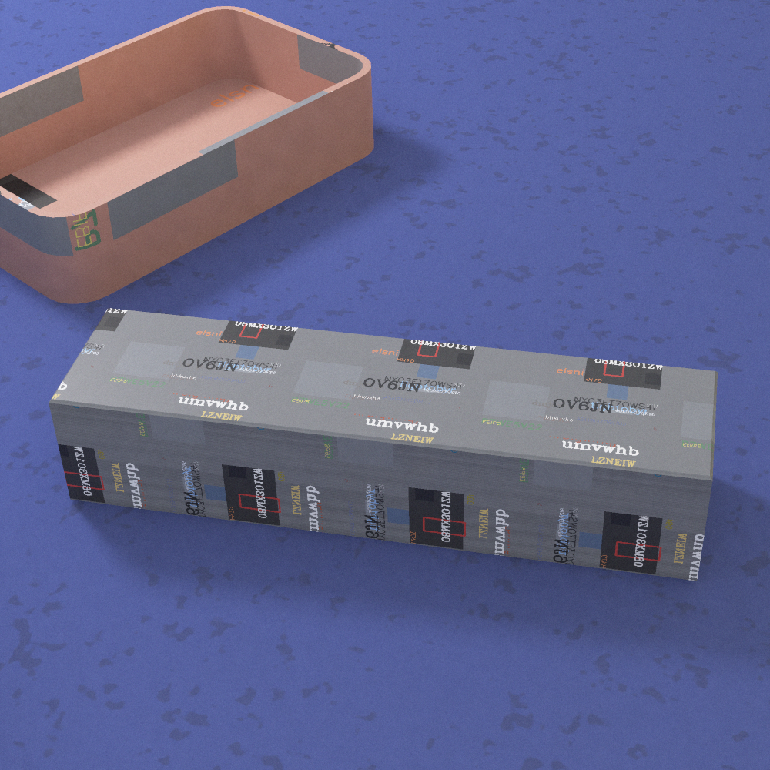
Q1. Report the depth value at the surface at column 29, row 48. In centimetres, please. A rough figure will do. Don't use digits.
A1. Sixty-four centimetres

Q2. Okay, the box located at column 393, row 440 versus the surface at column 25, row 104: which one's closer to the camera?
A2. The box located at column 393, row 440

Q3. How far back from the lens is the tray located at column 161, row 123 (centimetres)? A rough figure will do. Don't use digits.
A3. Fifty-eight centimetres

